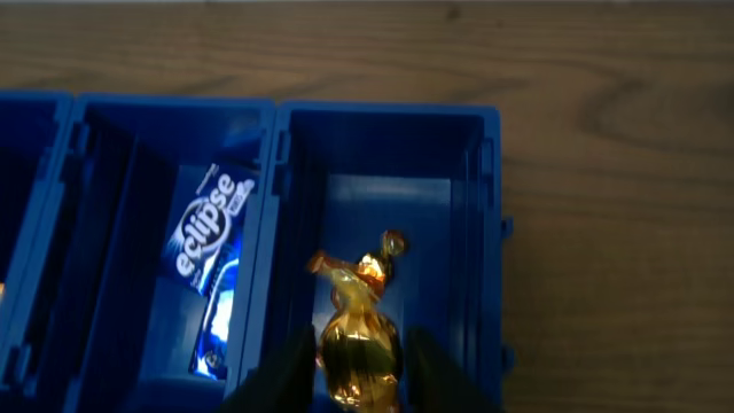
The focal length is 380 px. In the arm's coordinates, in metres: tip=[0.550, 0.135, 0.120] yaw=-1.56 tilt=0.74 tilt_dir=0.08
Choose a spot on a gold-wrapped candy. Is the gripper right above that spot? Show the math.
Gold-wrapped candy: pixel (357, 327)
Where the gripper would land: (366, 325)
Error right in the picture ≈ -0.002 m
Error up in the picture ≈ 0.000 m
Picture right, in the arm's axes = (cos(yaw), sin(yaw)) = (cos(-1.56), sin(-1.56)) = (0.011, -1.000)
Picture up, in the arm's axes = (-sin(yaw), cos(yaw)) = (1.000, 0.011)
Move = error right · picture right + error up · picture up = -0.002 · (0.011, -1.000) + 0.000 · (1.000, 0.011) = (0.000, 0.002) m
Goal = tip + move = (0.550, 0.135) + (0.000, 0.002) = (0.550, 0.137) m
Distance to move = √(0.000² + 0.002²) = 0.002 m
Lined up (within 0.02 m)? 0.002 < 0.02, so yes
